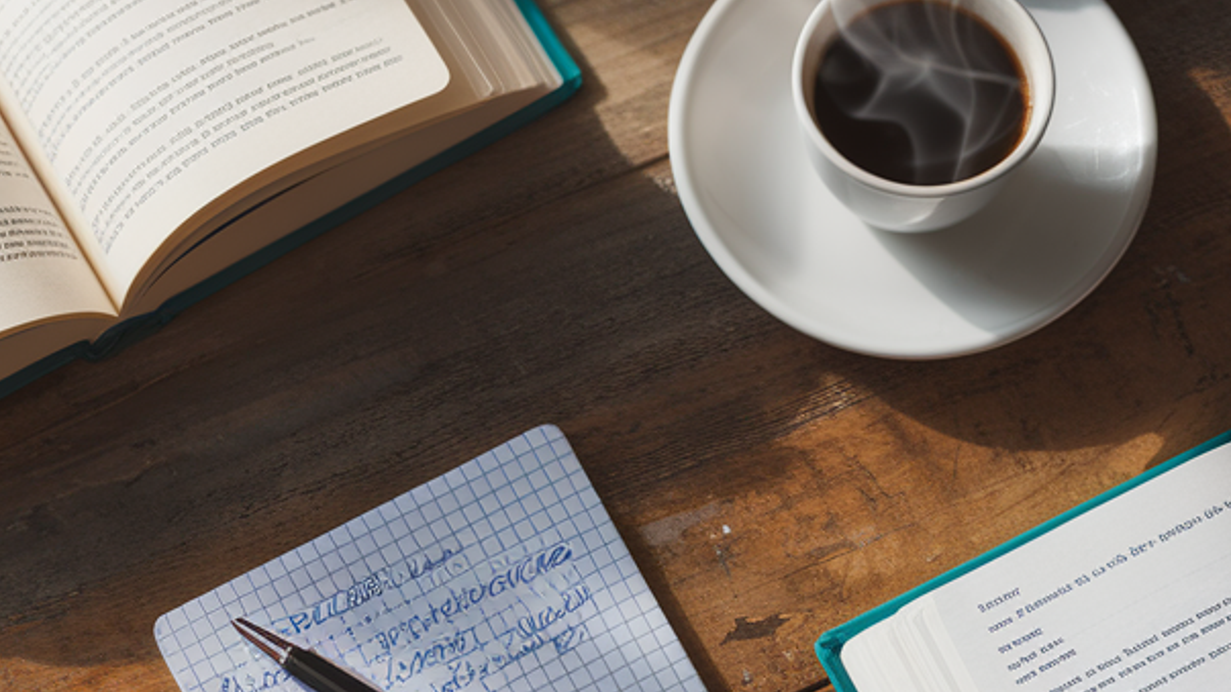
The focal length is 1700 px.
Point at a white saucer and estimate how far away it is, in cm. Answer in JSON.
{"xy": [880, 266], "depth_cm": 45.1}
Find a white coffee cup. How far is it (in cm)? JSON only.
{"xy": [966, 1], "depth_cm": 43.5}
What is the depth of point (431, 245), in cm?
48.1
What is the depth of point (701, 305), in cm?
47.7
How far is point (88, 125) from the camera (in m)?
0.437
